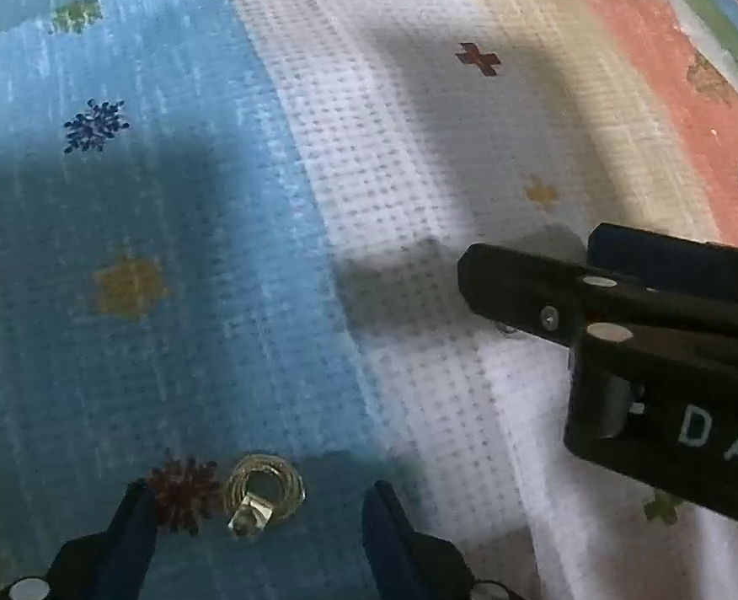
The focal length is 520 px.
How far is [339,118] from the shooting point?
163 millimetres

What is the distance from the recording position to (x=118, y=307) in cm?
12.8

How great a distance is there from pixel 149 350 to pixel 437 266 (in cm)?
8.6

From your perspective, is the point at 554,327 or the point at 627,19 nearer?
the point at 554,327

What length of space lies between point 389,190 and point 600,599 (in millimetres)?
144

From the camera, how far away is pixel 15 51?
0.146 m

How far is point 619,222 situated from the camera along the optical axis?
7.25 inches

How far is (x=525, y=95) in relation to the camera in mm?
191

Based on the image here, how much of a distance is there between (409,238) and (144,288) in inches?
3.08

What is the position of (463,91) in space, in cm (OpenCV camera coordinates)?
(3.8, -7.8, 18.2)

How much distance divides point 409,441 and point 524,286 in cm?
5.2

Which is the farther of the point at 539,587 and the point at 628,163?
the point at 628,163

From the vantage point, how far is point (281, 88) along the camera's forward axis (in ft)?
0.532

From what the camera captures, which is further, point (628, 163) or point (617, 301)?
point (628, 163)

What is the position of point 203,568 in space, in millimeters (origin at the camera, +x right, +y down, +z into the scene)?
(-39, 66, 110)

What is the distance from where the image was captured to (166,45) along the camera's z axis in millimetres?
160

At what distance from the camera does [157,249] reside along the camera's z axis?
136 mm

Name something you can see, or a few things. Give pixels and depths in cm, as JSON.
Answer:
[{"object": "bedspread", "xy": [98, 337], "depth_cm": 12.3}, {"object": "small pendant", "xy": [263, 495], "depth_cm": 12.1}]
